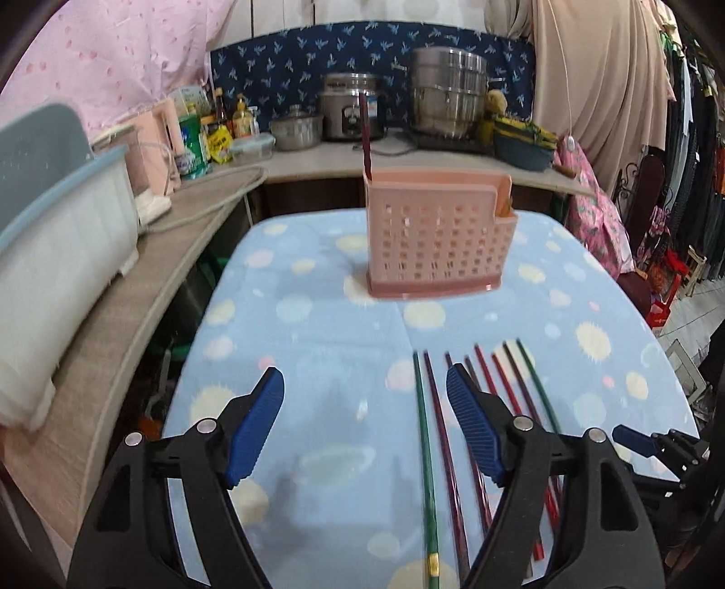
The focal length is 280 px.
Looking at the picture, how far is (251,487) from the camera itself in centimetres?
18.1

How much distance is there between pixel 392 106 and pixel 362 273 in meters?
1.034

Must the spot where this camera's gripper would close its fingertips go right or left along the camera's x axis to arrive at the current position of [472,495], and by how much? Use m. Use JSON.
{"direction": "right", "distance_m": 0.090}

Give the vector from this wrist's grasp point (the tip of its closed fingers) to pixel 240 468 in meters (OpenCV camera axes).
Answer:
(-0.035, 0.016, -0.067)

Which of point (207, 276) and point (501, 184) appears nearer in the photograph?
point (501, 184)

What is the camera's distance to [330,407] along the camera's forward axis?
0.242 m

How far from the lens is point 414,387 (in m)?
0.255

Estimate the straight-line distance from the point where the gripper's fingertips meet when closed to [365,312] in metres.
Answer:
0.202

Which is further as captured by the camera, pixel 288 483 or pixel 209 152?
pixel 209 152

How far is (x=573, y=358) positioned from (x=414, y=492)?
24.0 cm

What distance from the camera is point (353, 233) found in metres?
0.470

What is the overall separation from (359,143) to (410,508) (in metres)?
0.969

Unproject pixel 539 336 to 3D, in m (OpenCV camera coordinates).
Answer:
(0.215, 0.052, 0.288)

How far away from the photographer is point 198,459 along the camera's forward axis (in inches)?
2.15

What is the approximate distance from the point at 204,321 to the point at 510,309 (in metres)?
0.402

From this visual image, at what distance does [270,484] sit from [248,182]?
56.0 cm

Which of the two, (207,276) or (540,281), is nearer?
(540,281)

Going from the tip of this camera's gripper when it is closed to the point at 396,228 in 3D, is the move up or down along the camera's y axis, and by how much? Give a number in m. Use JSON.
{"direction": "up", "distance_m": 0.103}

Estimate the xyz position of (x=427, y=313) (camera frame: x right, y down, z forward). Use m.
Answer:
(0.077, 0.023, 0.327)

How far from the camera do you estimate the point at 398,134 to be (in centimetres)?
100.8

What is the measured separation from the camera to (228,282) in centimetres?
38.2

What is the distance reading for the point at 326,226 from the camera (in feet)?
1.621

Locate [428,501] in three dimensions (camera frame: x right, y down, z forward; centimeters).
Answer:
(5.2, 16.5, 17.2)

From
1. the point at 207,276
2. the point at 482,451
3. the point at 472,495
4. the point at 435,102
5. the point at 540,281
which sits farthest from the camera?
the point at 435,102

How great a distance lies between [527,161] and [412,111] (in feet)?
1.388

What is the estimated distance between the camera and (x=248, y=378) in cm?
26.4

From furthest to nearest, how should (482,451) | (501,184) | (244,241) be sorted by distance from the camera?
(244,241) > (501,184) > (482,451)
